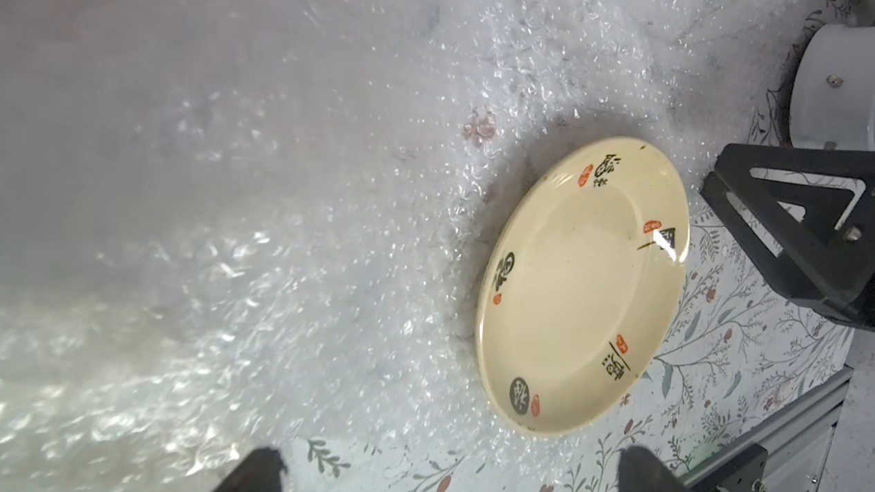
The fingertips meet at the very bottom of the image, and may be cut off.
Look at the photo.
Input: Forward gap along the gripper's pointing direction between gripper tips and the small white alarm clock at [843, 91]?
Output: 9.4 inches.
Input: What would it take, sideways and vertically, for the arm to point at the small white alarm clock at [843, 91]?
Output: Right: 9.8 inches, then up: 0.6 inches.
